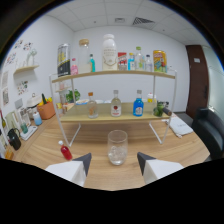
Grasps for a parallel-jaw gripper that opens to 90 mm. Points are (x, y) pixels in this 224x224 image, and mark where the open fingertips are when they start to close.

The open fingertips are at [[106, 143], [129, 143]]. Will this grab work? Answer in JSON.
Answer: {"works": true}

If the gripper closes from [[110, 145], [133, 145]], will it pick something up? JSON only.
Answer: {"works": false, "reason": "finger_hits_object"}

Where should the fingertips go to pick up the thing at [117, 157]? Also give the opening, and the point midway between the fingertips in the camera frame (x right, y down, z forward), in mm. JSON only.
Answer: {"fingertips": [[105, 142], [130, 142]], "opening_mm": 83, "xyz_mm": [19, 100, 276]}

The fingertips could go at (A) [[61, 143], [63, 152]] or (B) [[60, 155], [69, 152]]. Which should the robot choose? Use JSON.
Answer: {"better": "A", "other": "misses"}

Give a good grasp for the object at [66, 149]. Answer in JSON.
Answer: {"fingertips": [[56, 148], [69, 146]]}

